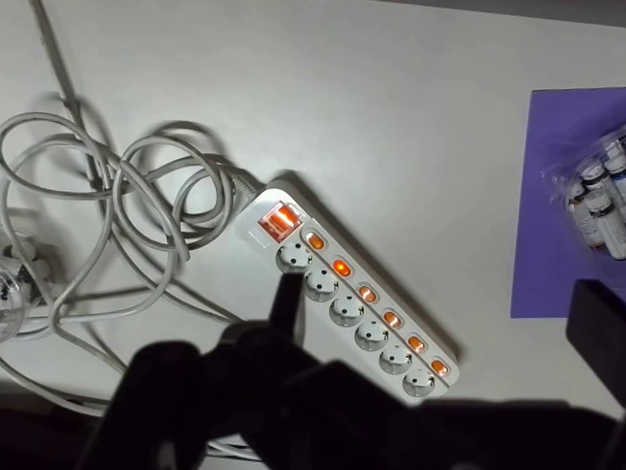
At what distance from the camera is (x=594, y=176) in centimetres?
47.6

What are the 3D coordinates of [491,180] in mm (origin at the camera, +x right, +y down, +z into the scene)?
(192, -58, 519)

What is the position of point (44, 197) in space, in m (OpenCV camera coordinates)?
(-0.298, -0.042, 0.575)

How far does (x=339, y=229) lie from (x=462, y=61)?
0.708 ft

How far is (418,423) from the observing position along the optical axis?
0.079 m

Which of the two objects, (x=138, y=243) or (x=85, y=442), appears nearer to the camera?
(x=138, y=243)

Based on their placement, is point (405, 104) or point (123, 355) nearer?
point (405, 104)

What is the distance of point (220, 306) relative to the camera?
0.604 m

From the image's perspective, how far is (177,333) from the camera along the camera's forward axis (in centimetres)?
62.0

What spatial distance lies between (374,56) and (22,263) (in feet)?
1.431

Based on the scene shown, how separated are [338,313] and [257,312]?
0.105 m

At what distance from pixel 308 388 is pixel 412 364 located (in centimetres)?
50.5

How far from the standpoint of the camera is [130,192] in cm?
55.9

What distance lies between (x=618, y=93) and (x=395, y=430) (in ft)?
1.715

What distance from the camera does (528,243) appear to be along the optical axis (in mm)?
538

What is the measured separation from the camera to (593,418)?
0.090 m

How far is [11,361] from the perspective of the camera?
65.4 centimetres

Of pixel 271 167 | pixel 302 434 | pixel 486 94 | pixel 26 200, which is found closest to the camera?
pixel 302 434

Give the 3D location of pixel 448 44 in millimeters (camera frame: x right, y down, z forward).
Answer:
(133, -187, 477)

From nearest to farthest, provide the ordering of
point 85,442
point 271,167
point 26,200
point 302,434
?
point 302,434 → point 271,167 → point 26,200 → point 85,442

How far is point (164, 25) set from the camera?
497 mm

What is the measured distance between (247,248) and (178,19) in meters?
0.246
